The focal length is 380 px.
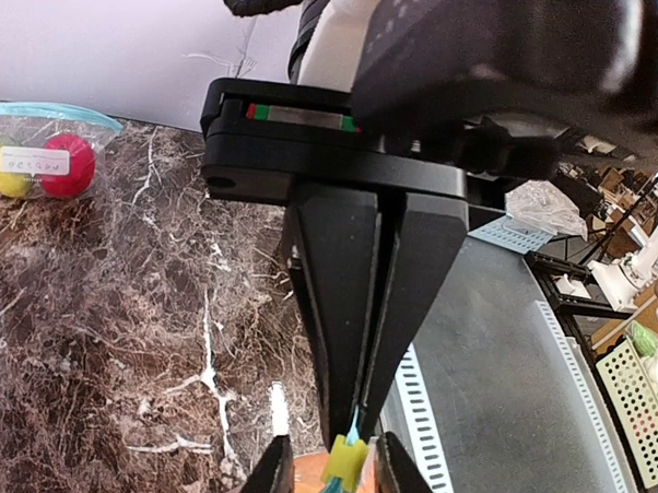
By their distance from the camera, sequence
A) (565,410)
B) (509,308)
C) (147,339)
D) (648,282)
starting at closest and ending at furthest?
(147,339)
(565,410)
(509,308)
(648,282)

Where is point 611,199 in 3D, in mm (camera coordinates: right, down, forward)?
(3530, -597, 3743)

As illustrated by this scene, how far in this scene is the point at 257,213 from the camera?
1.625 ft

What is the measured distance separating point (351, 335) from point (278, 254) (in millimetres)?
369

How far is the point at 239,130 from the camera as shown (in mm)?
88

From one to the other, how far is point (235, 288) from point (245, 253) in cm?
5.5

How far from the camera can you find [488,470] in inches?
13.49

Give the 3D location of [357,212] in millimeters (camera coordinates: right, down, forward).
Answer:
(7, -8, 90)

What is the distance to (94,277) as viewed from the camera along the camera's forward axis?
1.081 feet

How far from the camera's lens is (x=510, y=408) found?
1.387 feet

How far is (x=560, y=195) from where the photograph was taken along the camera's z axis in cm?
74.5

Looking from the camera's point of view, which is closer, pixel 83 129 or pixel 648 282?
pixel 83 129

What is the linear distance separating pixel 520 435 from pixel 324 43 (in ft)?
1.618

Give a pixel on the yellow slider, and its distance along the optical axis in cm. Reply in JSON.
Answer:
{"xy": [347, 462], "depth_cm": 8.6}

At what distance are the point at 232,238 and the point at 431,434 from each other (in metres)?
0.321

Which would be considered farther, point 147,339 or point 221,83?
point 147,339

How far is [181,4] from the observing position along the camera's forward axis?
0.480 m

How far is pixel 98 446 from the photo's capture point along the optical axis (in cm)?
22.8
